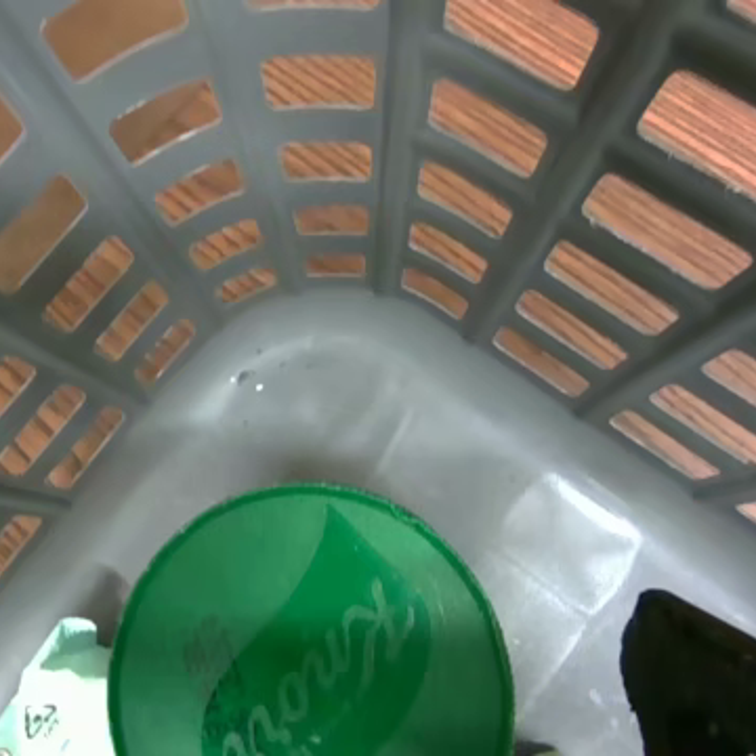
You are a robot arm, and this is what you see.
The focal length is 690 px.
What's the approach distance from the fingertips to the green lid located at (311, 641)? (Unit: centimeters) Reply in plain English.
To be level with the green lid located at (311, 641), the gripper must still advance 1.1 cm.
